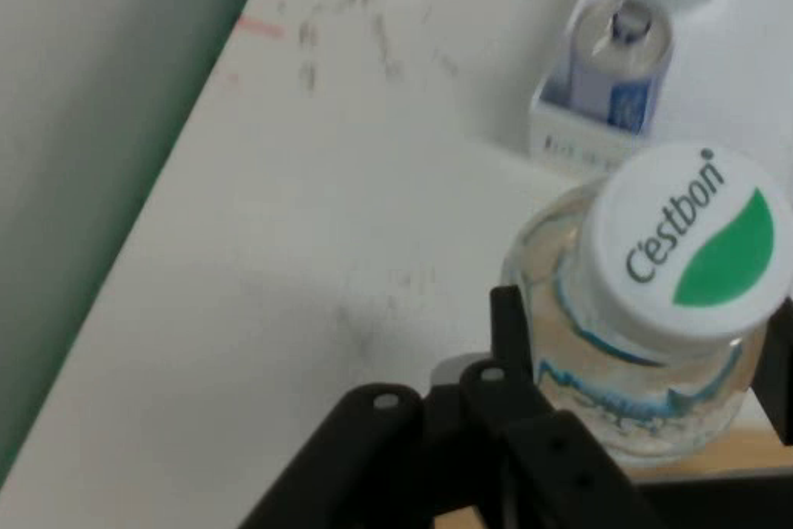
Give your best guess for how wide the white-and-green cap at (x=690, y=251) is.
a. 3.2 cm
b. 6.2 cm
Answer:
a
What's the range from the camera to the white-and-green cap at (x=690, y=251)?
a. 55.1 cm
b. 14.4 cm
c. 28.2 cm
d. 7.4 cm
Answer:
b
